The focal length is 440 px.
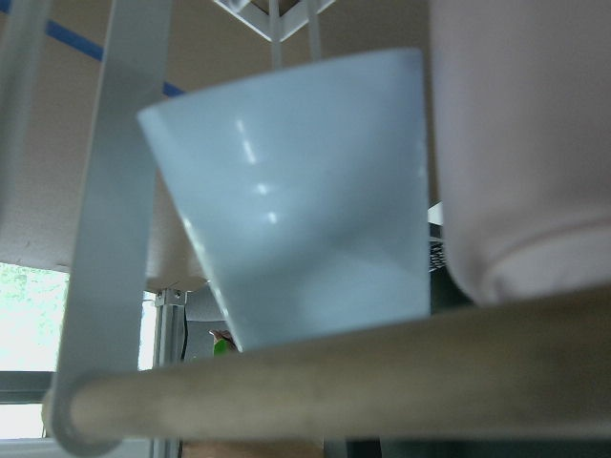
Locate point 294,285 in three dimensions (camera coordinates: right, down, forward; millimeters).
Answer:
(-3, 13, 101)

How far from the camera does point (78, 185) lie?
35.1 centimetres

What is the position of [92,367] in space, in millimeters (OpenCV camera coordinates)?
(-49, 32, 102)

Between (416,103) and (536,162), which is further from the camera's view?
(536,162)

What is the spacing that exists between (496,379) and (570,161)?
0.111m

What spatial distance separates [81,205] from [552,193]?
13.6 cm

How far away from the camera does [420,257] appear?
0.117 meters

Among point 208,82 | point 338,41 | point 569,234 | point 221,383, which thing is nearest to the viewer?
point 221,383

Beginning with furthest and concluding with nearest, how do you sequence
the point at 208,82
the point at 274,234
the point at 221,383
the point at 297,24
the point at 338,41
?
the point at 208,82
the point at 338,41
the point at 297,24
the point at 274,234
the point at 221,383

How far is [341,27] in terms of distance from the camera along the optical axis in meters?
0.217

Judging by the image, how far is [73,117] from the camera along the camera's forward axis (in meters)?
0.271

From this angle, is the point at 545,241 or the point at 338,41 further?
the point at 338,41

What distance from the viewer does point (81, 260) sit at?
10.8 centimetres

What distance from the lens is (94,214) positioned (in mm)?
115

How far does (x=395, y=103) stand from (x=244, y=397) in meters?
0.064

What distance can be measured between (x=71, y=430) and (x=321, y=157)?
0.078m

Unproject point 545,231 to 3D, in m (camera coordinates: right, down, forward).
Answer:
(0.073, 0.001, 0.135)

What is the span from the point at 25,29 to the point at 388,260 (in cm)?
20.2

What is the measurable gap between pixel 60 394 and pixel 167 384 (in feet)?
0.125

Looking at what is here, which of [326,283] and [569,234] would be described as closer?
[326,283]

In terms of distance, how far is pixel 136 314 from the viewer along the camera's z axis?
115 mm

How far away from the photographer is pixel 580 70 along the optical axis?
13.2cm

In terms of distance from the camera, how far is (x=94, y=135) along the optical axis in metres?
0.121
